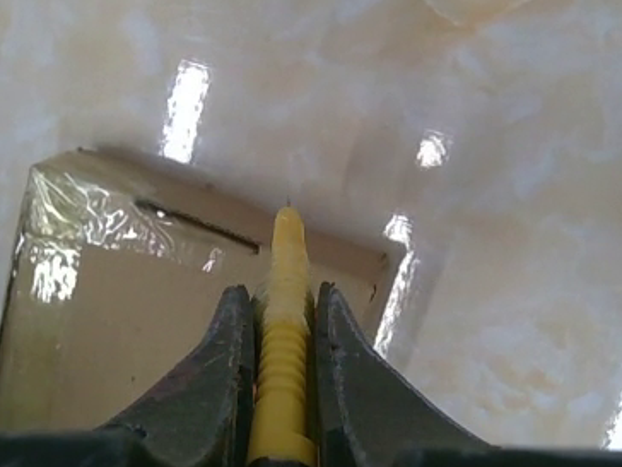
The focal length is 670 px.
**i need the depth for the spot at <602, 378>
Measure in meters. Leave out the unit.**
0.231

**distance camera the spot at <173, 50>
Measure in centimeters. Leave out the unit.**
25.4

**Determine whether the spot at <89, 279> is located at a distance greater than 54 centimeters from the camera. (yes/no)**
No.

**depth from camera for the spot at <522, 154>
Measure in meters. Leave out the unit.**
0.224

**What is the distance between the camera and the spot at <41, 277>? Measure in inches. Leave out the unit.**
9.4

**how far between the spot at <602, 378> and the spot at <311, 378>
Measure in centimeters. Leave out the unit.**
15.9

